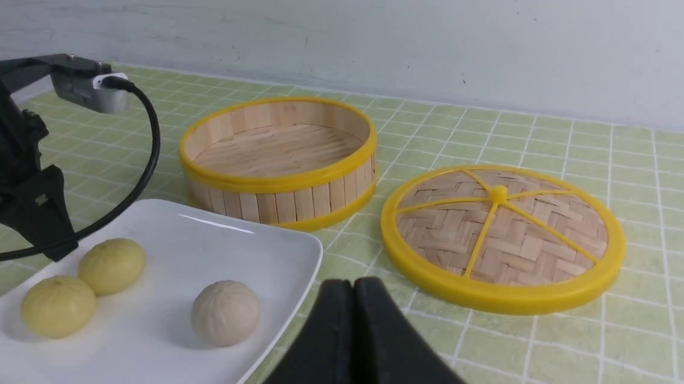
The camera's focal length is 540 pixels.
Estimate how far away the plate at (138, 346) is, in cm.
47.6
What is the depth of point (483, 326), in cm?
43.7
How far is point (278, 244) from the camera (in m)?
0.520
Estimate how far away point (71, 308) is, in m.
0.438
